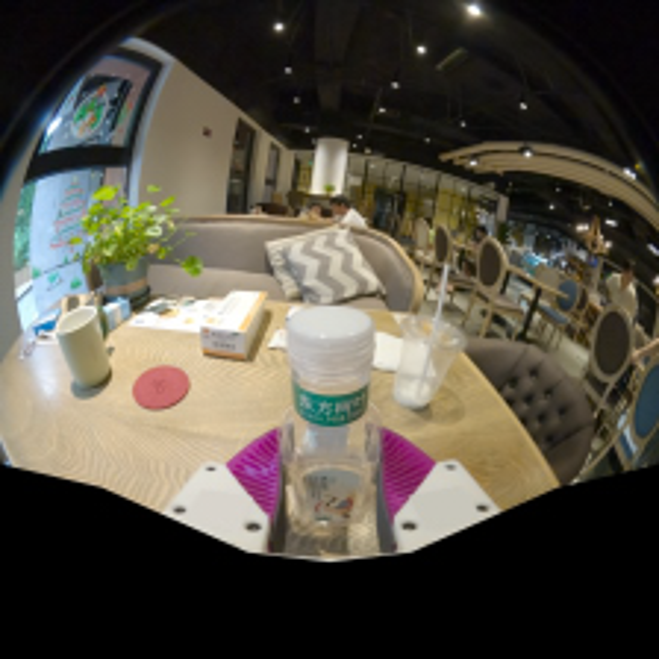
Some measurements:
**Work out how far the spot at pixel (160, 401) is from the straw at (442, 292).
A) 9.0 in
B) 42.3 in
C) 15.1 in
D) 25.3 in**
C

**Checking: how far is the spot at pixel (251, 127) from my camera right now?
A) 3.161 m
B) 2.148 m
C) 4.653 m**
A

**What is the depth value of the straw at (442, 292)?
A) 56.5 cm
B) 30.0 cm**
B

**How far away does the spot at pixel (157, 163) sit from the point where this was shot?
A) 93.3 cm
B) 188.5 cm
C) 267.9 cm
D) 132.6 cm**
D

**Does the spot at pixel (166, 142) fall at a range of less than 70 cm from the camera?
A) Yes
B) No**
B

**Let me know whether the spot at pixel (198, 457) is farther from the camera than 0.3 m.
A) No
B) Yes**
A

